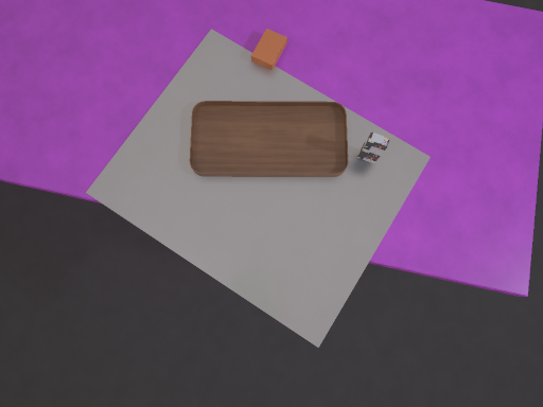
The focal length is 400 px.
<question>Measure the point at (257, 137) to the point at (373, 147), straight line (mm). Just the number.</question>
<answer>204</answer>
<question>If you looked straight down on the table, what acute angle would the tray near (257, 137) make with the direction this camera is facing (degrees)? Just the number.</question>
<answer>89</answer>
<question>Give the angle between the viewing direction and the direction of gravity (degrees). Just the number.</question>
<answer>12</answer>
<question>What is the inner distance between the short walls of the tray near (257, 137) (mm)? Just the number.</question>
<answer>269</answer>
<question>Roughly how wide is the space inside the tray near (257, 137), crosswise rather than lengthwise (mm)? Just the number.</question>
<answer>131</answer>
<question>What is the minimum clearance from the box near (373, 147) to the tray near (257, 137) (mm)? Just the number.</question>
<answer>19</answer>
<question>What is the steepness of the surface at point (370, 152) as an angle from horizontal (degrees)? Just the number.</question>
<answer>90</answer>
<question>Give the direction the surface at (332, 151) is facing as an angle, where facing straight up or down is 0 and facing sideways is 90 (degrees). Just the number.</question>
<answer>0</answer>
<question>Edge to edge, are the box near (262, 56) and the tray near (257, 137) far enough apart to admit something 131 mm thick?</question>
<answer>no</answer>
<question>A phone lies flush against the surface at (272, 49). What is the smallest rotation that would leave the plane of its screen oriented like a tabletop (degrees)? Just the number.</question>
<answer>1</answer>
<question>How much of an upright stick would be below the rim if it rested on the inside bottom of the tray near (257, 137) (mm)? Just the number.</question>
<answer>15</answer>
